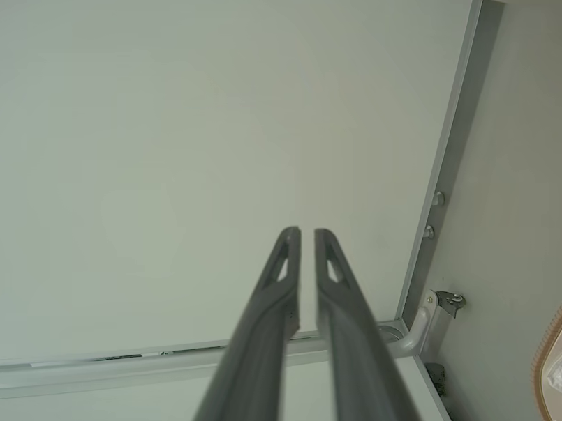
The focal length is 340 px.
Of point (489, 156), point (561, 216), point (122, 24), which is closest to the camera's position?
point (561, 216)

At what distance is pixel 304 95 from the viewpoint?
24.59 inches

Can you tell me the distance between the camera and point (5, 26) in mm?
531

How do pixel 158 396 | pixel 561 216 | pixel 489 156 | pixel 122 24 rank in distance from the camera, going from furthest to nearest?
pixel 158 396 > pixel 489 156 > pixel 122 24 > pixel 561 216

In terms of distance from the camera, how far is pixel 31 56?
1.823ft

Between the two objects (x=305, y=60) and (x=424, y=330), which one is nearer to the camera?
(x=305, y=60)

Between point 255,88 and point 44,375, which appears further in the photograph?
point 44,375

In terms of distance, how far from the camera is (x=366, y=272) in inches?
33.71

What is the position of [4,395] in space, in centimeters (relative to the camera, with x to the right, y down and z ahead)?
(-61.7, 41.4, 75.8)

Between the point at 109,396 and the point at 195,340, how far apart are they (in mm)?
233

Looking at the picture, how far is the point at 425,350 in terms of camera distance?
911mm

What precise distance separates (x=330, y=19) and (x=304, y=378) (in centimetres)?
74.2

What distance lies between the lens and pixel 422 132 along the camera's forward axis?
2.194 feet

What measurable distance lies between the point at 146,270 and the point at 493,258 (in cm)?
72.8

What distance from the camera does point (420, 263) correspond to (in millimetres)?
892

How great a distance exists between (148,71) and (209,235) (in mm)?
349

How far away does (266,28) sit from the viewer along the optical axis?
0.566m

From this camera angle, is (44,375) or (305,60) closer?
(305,60)

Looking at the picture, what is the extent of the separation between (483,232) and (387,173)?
0.221 m

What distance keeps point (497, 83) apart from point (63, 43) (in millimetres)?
747

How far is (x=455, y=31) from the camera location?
571mm

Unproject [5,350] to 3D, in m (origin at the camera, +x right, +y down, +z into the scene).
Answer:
(-0.691, 0.354, 0.859)

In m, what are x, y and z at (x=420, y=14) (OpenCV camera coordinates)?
(0.235, -0.330, 0.556)
